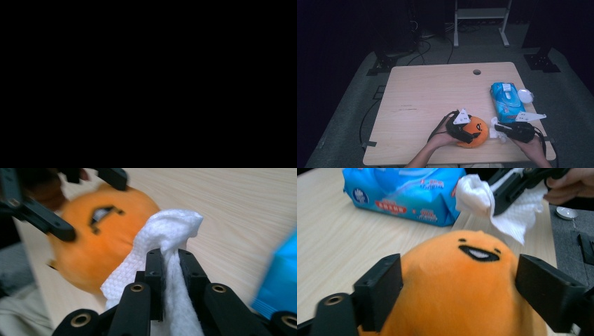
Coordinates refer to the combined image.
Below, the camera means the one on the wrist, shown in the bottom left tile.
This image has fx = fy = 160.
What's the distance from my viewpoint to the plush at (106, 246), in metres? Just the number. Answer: 0.123
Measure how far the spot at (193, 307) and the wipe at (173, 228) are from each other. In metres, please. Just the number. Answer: 0.050
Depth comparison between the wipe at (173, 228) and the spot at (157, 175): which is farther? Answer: spot at (157, 175)
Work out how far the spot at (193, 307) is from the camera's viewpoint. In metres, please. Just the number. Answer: 0.075
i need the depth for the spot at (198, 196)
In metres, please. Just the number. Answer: 0.292
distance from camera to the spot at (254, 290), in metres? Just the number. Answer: 0.165
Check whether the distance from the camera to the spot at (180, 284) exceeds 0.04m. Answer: yes
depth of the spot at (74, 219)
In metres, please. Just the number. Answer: 0.142
